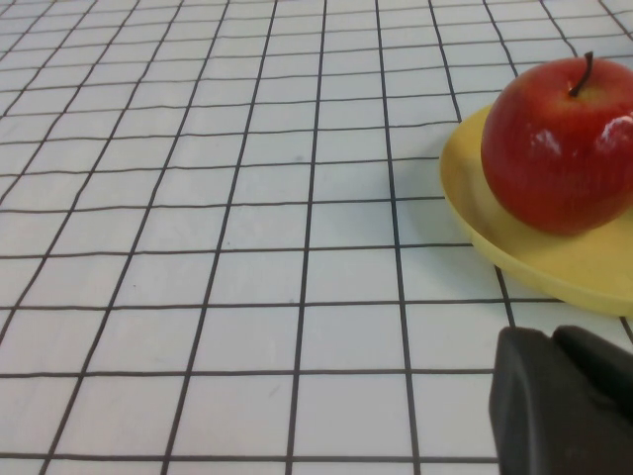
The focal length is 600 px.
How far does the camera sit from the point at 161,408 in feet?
0.844

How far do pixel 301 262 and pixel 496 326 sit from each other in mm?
102

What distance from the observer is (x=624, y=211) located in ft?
0.920

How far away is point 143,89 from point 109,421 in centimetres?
30.4

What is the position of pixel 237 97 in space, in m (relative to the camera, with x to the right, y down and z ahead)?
(-0.057, -0.113, 0.455)

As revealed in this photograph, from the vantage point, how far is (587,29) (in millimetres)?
482

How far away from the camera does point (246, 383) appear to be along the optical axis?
262 millimetres

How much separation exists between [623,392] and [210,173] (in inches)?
12.79

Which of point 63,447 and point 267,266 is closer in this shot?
point 63,447

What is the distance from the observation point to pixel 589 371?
0.300 feet

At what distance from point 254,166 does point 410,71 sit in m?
0.158

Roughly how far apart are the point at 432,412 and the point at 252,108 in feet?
0.908

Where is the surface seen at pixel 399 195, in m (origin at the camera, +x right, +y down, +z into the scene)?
(0.050, -0.029, 0.348)

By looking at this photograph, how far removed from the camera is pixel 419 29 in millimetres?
513

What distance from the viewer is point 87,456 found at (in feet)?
0.799

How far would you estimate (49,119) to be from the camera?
1.499ft

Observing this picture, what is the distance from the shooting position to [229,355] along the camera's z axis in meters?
0.274

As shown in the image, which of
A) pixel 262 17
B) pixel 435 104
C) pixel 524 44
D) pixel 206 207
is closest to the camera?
pixel 206 207

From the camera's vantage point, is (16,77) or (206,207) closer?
(206,207)

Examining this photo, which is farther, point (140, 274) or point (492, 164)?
point (140, 274)

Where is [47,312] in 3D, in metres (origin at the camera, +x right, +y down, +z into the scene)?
(-0.135, 0.034, 0.306)

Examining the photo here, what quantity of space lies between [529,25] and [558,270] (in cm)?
28.9

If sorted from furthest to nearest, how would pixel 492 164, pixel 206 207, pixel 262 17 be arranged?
pixel 262 17 > pixel 206 207 > pixel 492 164
